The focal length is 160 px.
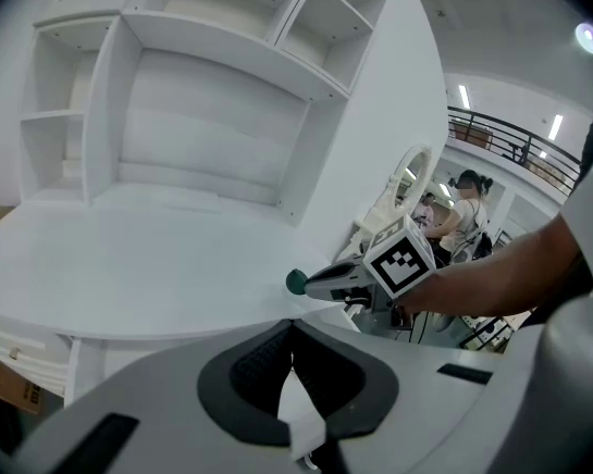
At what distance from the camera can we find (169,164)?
0.50 meters

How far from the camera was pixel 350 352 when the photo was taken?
0.211ft

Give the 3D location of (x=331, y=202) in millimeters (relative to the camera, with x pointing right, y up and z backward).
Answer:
(221, 217, -1023)

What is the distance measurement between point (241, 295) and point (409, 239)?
0.881ft

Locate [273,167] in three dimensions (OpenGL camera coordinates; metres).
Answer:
(-0.103, 0.317, -0.715)

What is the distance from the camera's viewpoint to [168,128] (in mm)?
431

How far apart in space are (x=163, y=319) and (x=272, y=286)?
20.2cm

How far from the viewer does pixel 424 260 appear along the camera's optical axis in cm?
16.1

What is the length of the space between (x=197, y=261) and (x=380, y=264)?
319mm

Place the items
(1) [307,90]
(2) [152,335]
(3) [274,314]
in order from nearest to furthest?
(2) [152,335] → (3) [274,314] → (1) [307,90]

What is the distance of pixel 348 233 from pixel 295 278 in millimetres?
1096

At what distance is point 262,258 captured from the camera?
39.6 cm

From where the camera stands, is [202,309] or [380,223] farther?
[380,223]

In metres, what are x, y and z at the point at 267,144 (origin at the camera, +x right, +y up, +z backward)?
(-0.122, 0.399, -0.642)

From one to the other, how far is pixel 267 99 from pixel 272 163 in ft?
0.89

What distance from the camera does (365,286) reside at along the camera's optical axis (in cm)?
21.1

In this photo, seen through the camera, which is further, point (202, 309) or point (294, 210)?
point (294, 210)

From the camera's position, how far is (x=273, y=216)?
2.187 ft

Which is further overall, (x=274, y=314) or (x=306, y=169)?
(x=306, y=169)

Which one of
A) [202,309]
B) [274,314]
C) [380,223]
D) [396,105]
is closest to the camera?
[202,309]

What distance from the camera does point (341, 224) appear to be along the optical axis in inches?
46.99

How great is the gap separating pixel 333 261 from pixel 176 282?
51.49 inches

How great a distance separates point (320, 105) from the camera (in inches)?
22.05
